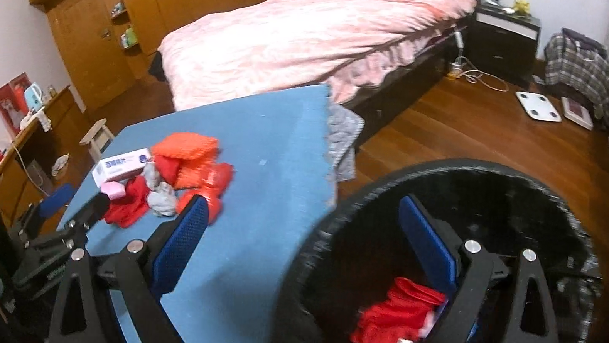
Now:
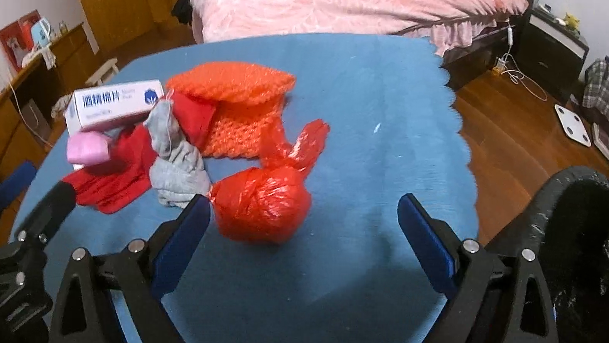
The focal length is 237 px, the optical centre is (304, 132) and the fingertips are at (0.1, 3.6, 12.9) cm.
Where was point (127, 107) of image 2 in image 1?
[130, 166]
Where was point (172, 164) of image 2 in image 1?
[158, 193]
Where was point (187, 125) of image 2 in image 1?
[164, 173]
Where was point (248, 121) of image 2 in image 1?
[194, 167]
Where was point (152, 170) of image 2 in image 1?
[148, 197]
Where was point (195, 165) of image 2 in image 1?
[170, 193]
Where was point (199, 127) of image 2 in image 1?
[170, 173]
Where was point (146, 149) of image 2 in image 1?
[144, 188]
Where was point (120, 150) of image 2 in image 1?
[130, 190]
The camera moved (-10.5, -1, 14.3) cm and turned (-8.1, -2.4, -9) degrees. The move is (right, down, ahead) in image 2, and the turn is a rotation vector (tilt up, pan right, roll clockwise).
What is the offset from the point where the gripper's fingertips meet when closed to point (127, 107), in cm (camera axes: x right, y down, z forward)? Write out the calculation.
Same point in image 1: (130, 166)
Lens distortion: too large to triangulate
Depth: about 17.3 cm
Right of the camera: about -16.4 cm
Down from the camera: about -2.3 cm
From the fingertips = (right, down, depth) - fingertips = (-16.4, -2.3, 17.3) - (0.1, 3.6, 12.9) = (-16.5, -5.9, 4.4) cm
Between the fingers? no
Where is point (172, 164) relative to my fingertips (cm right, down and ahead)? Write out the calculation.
Same point in image 1: (158, 193)
Lens distortion: too large to triangulate
Depth: about 14.8 cm
Right of the camera: about -9.3 cm
Down from the camera: about 2.3 cm
From the fingertips = (right, down, depth) - fingertips = (-9.3, 2.3, 14.8) - (0.1, 3.6, 12.9) = (-9.4, -1.3, 1.9) cm
Between the fingers? no
